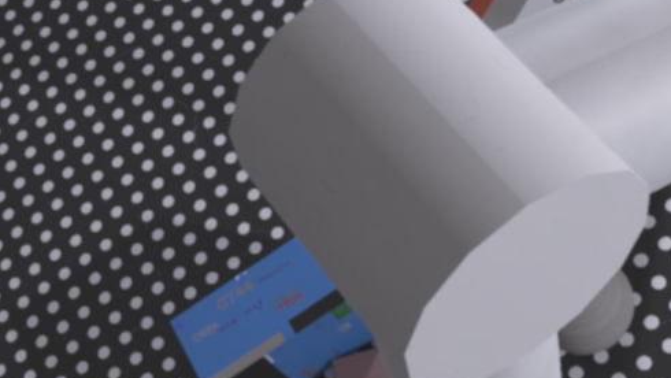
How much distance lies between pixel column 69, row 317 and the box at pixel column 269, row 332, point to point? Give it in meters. 0.219 m.
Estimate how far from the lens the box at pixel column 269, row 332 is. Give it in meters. 0.874 m.
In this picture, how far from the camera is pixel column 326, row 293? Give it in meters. 0.872 m.
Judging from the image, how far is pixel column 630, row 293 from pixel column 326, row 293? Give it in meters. 0.197 m.
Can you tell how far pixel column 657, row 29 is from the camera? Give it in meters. 0.372 m.
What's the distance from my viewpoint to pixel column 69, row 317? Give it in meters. 1.021 m.
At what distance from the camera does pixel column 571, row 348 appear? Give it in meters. 0.843 m.
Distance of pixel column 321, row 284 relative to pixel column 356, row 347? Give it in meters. 0.074 m.
